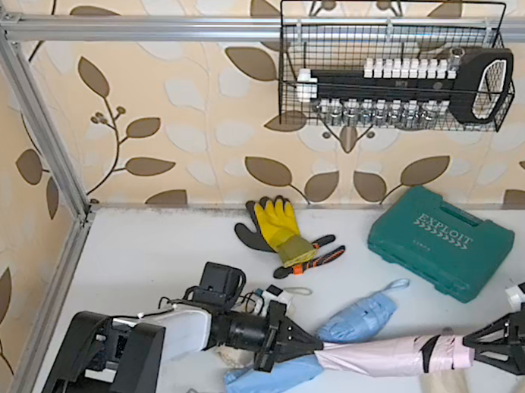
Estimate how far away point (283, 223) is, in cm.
118.3
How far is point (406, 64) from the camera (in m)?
0.824
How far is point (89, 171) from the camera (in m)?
1.200
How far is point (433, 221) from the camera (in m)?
1.136
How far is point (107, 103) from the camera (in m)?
1.068
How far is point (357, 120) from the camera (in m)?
0.896
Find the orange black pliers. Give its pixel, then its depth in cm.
(282, 271), 110.6 cm
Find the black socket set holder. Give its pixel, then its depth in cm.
(471, 85), 85.3 cm
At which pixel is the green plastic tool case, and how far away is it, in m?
(416, 232), 1.125 m
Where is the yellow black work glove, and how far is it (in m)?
(273, 227), 1.159 m
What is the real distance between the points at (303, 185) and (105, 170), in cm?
42.9
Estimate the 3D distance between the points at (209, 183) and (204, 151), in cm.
9.0
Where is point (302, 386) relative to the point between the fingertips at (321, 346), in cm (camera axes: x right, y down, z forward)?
-3.2, 7.8, 5.9
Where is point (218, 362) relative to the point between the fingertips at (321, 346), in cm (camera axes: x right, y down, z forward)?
-18.1, 4.1, 8.6
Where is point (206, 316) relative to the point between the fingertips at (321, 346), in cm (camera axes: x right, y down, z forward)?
-15.5, -6.3, -15.6
